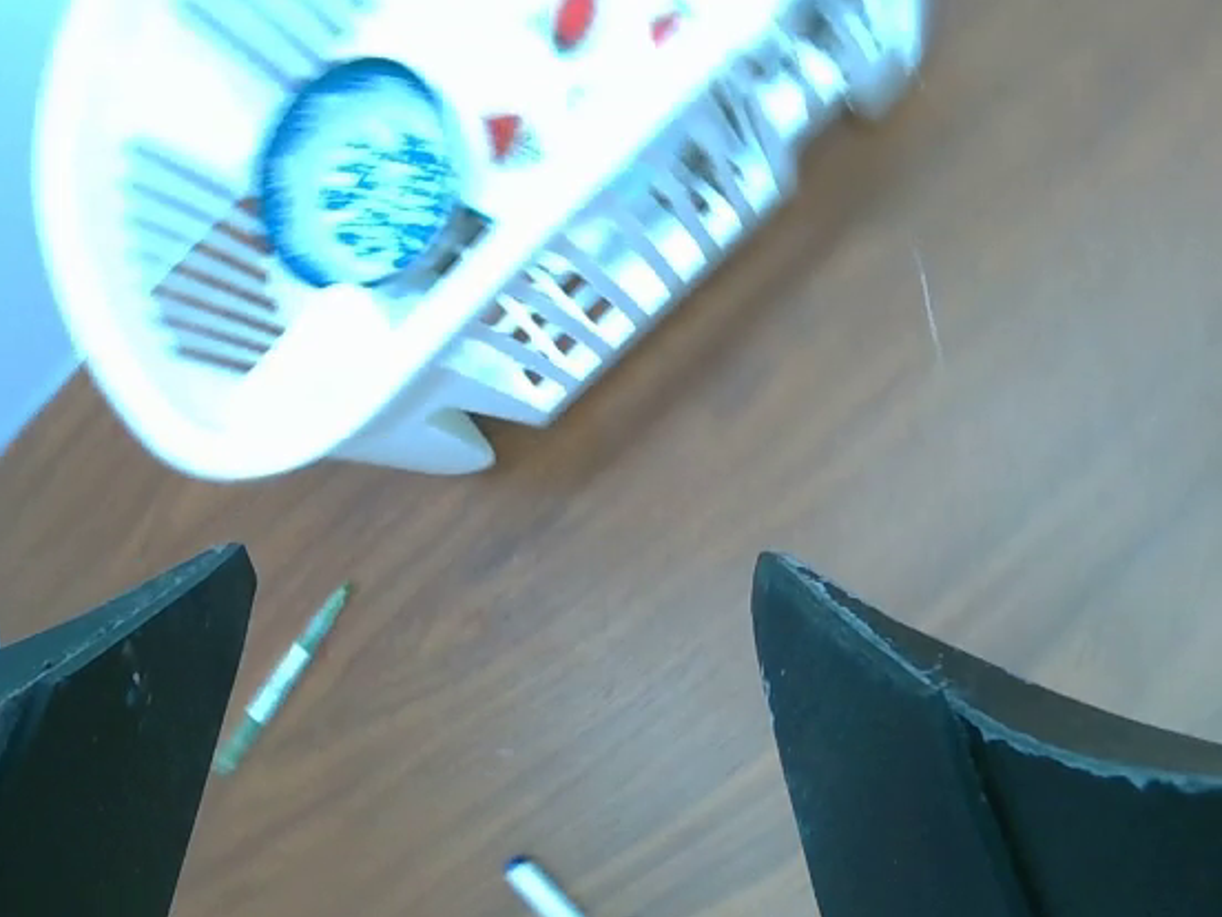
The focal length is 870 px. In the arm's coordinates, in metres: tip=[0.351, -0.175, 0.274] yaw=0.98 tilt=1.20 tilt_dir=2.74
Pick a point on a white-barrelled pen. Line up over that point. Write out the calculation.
White-barrelled pen: pixel (527, 880)
Where the gripper would land: (782, 652)
Gap right in the picture ≈ -0.120 m
Gap up in the picture ≈ -0.097 m
Picture right, in the arm's axes = (cos(yaw), sin(yaw)) = (cos(0.98), sin(0.98)) = (0.557, 0.830)
Picture up, in the arm's axes = (-sin(yaw), cos(yaw)) = (-0.830, 0.557)
Move = gap right × picture right + gap up × picture up = -0.120 × (0.557, 0.830) + (-0.097) × (-0.830, 0.557) = (0.014, -0.154) m
Goal = tip + move = (0.351, -0.175) + (0.014, -0.154) = (0.365, -0.329) m
Length of the move = √(0.014² + (-0.154)²) = 0.155 m
Already lined up (within 0.02 m)? 0.155 ≥ 0.02, so no
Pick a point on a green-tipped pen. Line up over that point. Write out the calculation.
Green-tipped pen: pixel (288, 674)
Where the gripper would land: (782, 652)
Gap right in the picture ≈ -0.263 m
Gap up in the picture ≈ -0.005 m
Picture right, in the arm's axes = (cos(yaw), sin(yaw)) = (cos(0.98), sin(0.98)) = (0.557, 0.830)
Picture up, in the arm's axes = (-sin(yaw), cos(yaw)) = (-0.830, 0.557)
Move = gap right × picture right + gap up × picture up = -0.263 × (0.557, 0.830) + (-0.005) × (-0.830, 0.557) = (-0.142, -0.221) m
Goal = tip + move = (0.351, -0.175) + (-0.142, -0.221) = (0.209, -0.396) m
Length of the move = √((-0.142)² + (-0.221)²) = 0.263 m
Already lined up (within 0.02 m)? 0.263 ≥ 0.02, so no
